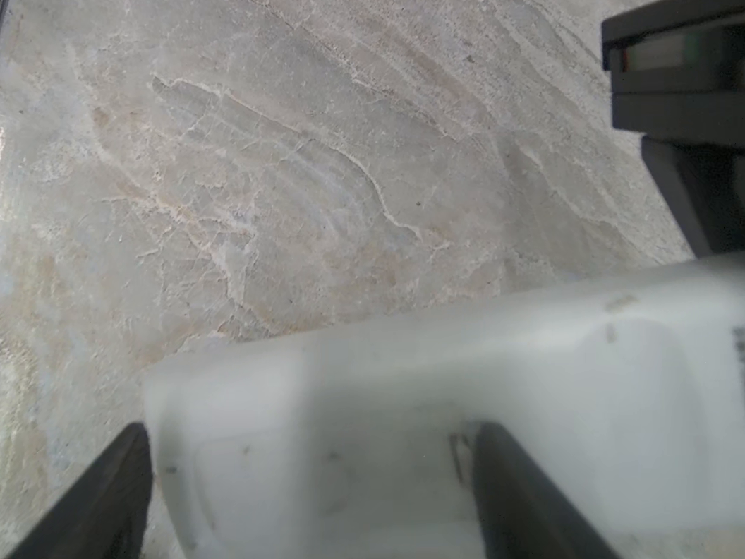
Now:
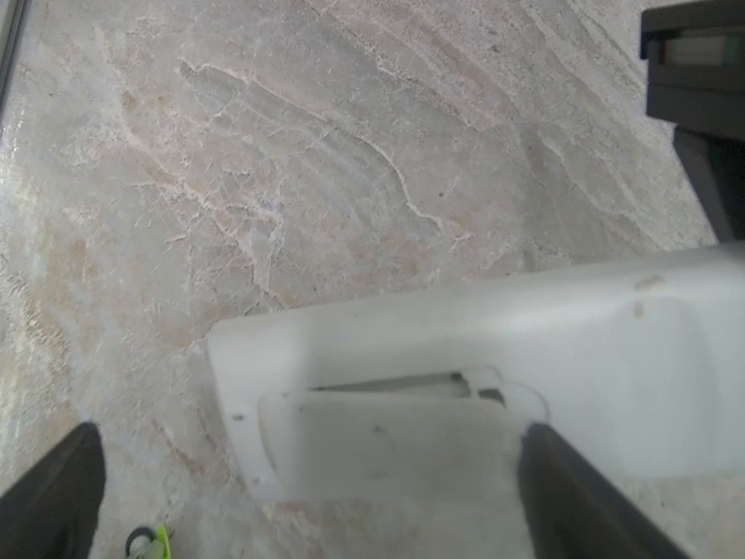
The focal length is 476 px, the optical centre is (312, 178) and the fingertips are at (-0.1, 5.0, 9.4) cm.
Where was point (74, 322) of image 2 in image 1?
[42, 340]
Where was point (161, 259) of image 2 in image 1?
[132, 274]
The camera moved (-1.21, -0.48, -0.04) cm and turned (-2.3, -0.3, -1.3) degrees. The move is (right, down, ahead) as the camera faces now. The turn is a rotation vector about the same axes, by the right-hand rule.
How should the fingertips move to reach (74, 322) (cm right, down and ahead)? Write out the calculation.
Match in image 1: (42, 340)
Lens distortion: small
Corrected for the turn = (42, 340) rotated by (2.3, 0.3, 1.3) degrees = (45, 313)
Shift in x = 45 − 74 = -29 px
Pixels from centre = 45 − 312 = -267 px
Depth = (focal length × move right − pixels from centre × move ahead) / shift = (476 × (-1.21) − (-267) × (-0.04)) / (-29) = (-575.96 − 10.68) / (-29) = -586.64 / (-29) = 20.2 cm
Right of the camera ≈ -10.1 cm
Down from the camera ≈ 5.7 cm
From the fingertips = (right, down, depth) − fingertips = (-10.1, 5.7, 20.2) − (-0.1, 5.0, 9.4) = (-10.0, 0.7, 10.8) cm
Would closing now pinch that exact spot? no
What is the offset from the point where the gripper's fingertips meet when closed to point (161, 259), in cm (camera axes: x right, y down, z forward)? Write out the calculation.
Match in image 1: (132, 274)
Lens distortion: small
Corrected for the turn = (132, 274) rotated by (2.3, 0.3, 1.3) degrees = (134, 250)
Shift in x = 134 − 161 = -27 px
Pixels from centre = 134 − 312 = -178 px
Depth = (focal length × move right − pixels from centre × move ahead) / shift = (476 × (-1.21) − (-178) × (-0.04)) / (-27) = (-575.96 − 7.12) / (-27) = -583.08 / (-27) = 21.6 cm
Right of the camera ≈ -6.8 cm
Down from the camera ≈ 3.4 cm
From the fingertips = (right, down, depth) − fingertips = (-6.8, 3.4, 21.6) − (-0.1, 5.0, 9.4) = (-6.7, -1.6, 12.2) cm
Would closing now pinch that exact spot? no
